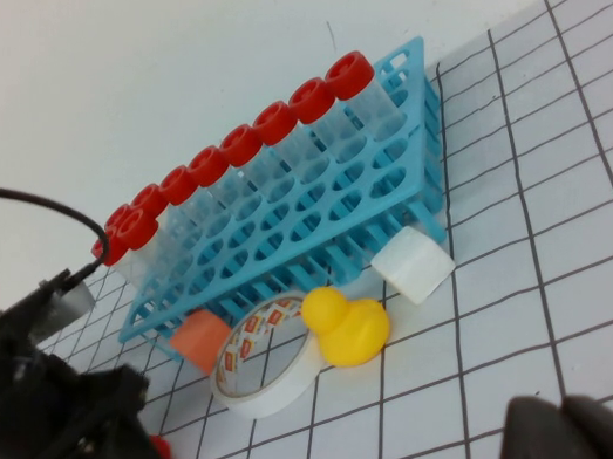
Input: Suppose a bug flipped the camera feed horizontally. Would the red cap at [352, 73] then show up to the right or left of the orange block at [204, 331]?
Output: left
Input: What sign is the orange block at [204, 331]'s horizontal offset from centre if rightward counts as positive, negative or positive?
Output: negative
